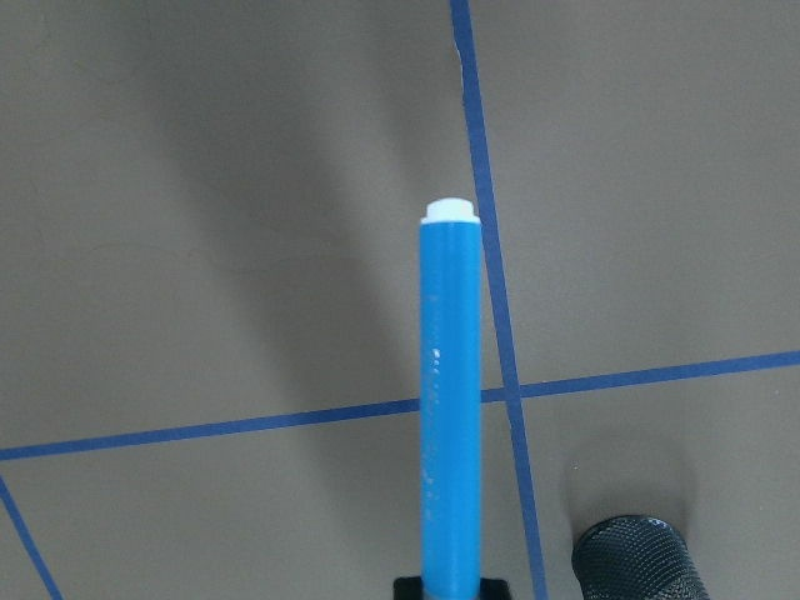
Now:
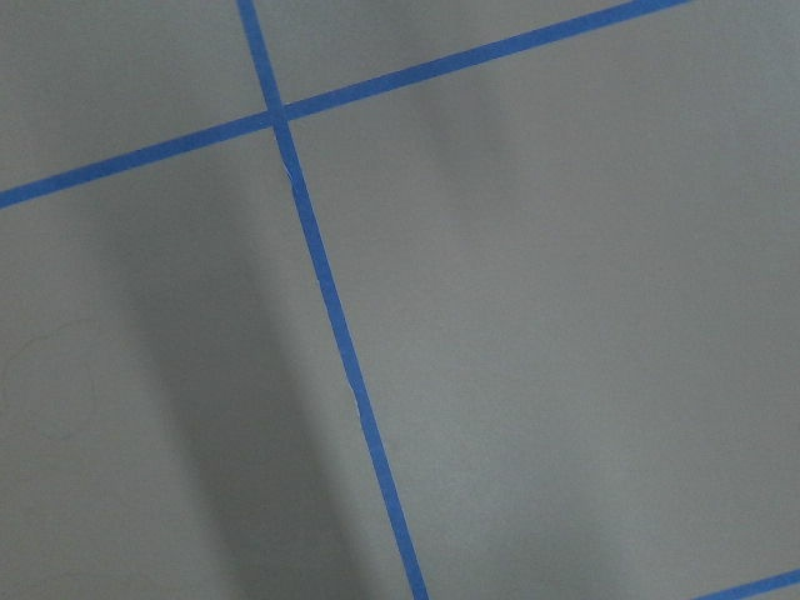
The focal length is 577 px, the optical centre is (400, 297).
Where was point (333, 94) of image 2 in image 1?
out of view
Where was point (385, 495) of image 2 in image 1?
[477, 192]
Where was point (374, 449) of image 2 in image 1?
[472, 134]
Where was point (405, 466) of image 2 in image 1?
[506, 160]
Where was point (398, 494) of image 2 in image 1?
[492, 192]
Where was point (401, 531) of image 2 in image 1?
[489, 236]
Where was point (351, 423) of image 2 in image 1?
[450, 98]
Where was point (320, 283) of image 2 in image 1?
out of view
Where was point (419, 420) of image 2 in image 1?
[532, 103]
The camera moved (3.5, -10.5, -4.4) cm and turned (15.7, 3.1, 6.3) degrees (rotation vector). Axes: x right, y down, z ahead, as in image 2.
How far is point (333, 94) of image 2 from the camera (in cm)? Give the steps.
Same point in image 1: out of view, so can't triangulate
Estimated depth ≈ 36.1 cm
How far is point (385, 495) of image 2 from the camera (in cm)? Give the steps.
Same point in image 1: (477, 192)
Lens distortion: small
With the camera's turn undone = (477, 192) rotated by (-15.7, -3.1, -6.3) degrees = (441, 345)
Parallax in y = 345 - 495 = -150 px
Pixels from centre = 345 - 297 = 48 px
Depth = (focal length * move down - pixels from centre * move ahead) / parallax = (577 * (-10.5) - 48 * (-4.4)) / (-150) = (-6058.5 - (-211.2)) / (-150) = -5847.3 / (-150) = 39.0 cm
